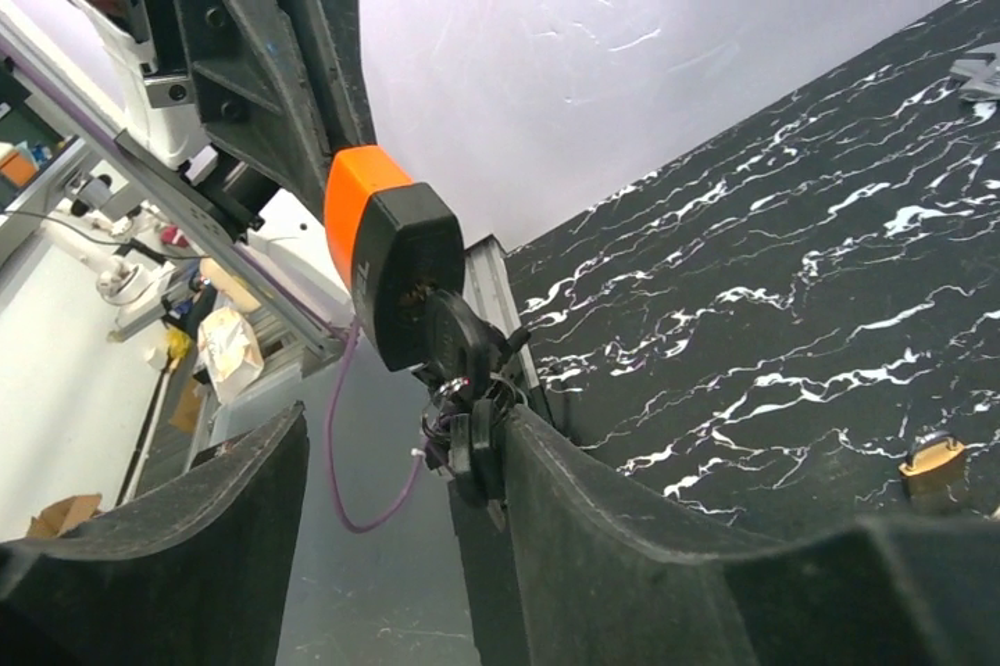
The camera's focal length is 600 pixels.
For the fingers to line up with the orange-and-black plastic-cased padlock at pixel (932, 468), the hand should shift 33.4 cm to the right.
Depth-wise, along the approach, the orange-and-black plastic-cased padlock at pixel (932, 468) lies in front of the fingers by 9.0 cm.
